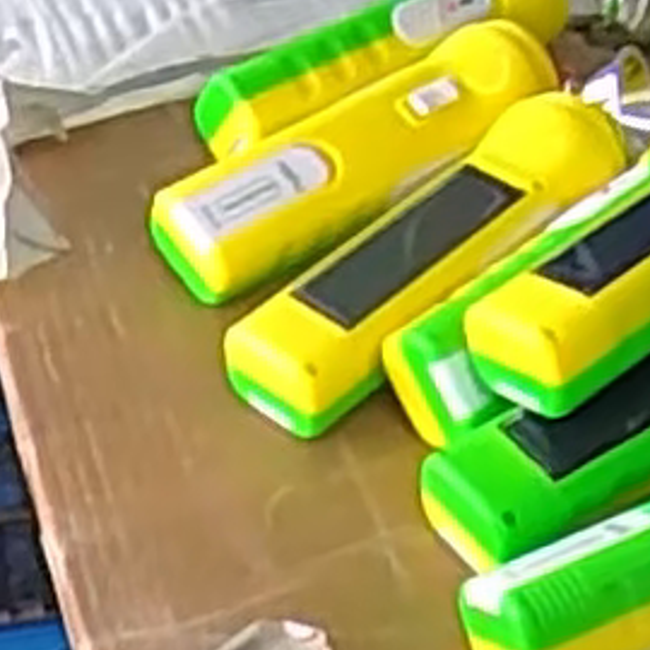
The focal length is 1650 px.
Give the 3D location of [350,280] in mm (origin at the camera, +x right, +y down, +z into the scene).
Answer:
(8, -14, 530)

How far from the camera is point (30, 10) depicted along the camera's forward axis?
0.676 metres

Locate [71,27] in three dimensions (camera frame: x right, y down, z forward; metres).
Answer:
(-0.103, -0.121, 0.671)

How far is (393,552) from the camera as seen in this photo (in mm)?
481

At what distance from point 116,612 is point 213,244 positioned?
13.0cm

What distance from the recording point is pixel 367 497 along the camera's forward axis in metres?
0.498

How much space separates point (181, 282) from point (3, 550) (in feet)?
2.578

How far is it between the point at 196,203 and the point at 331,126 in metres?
0.057

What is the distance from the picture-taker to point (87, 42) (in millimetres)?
668

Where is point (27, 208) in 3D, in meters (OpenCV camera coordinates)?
(-0.104, -0.041, 0.582)

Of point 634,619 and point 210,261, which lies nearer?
point 634,619

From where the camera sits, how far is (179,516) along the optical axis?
0.498 meters

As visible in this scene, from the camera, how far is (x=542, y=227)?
527 millimetres

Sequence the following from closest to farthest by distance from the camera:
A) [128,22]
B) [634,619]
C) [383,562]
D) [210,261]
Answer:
1. [634,619]
2. [383,562]
3. [210,261]
4. [128,22]

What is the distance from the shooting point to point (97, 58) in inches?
25.91

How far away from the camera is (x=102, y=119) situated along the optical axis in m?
0.626

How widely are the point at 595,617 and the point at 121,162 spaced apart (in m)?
0.276

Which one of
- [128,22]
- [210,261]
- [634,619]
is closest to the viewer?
[634,619]

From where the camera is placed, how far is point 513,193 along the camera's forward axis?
539 mm

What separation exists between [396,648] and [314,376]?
0.276 feet

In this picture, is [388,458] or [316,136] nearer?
[388,458]

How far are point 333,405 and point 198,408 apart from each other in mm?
49

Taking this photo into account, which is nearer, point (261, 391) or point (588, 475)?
point (588, 475)
